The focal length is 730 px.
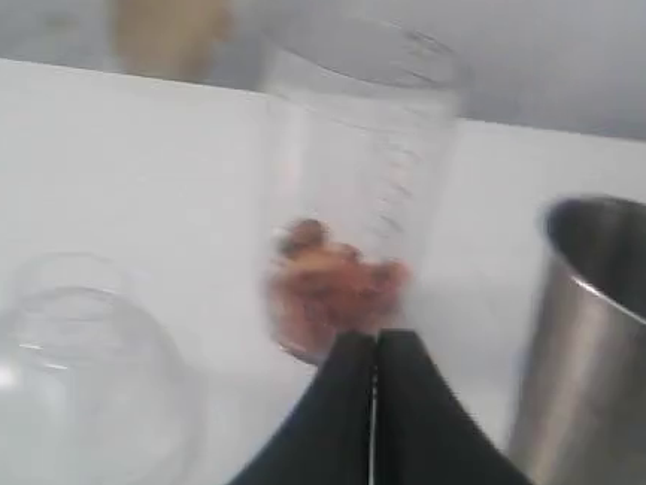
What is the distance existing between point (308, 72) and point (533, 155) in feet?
1.389

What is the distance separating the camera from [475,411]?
0.373 metres

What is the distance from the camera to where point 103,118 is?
22.31 inches

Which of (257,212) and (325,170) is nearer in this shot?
(325,170)

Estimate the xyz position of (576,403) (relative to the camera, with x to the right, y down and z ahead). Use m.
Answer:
(0.093, 0.059, 0.272)

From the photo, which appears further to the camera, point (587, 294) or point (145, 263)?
point (145, 263)

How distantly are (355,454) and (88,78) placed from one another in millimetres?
600

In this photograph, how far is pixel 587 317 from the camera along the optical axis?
255 millimetres

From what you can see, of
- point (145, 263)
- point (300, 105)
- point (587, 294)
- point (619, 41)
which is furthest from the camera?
point (619, 41)

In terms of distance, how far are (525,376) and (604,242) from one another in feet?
0.218

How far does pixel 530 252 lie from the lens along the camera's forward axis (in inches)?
20.38

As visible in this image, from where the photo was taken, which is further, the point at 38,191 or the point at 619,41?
the point at 619,41

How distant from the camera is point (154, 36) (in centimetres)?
75.6

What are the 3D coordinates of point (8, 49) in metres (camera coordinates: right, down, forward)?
(-0.321, -0.198, 0.762)

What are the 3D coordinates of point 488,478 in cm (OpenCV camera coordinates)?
(1.7, 2.4, 7.7)

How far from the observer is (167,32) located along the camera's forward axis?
0.753 metres

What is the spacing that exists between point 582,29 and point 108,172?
51.5 cm

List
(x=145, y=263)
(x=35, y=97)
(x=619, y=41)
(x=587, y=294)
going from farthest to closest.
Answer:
(x=619, y=41), (x=35, y=97), (x=145, y=263), (x=587, y=294)

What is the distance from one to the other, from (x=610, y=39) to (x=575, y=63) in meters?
0.043

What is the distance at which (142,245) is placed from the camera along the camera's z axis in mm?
437

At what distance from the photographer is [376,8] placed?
2.419ft

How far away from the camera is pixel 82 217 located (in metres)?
0.452

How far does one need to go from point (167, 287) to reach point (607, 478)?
9.40 inches
